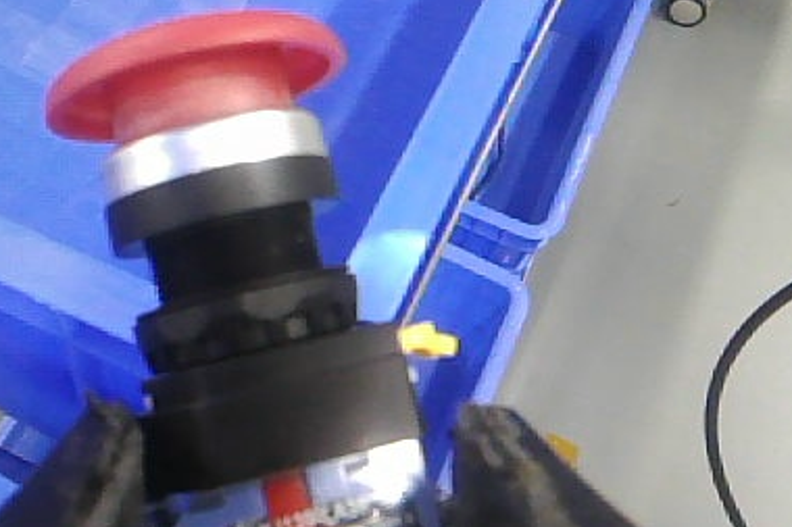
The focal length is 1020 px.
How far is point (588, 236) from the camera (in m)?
1.23
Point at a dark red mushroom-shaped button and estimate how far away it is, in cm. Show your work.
Location: (194, 69)
Edge pixels: (46, 103), (341, 39)
Span in the image = sqrt((341 - 46)^2 + (103 - 39)^2) = 302 px
True span: about 3.7 cm
Depth = focal length * true span / span in the image = 1020 * 3.7 / 302 = 12.5 cm
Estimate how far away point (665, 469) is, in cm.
106.2
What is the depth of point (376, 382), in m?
0.12
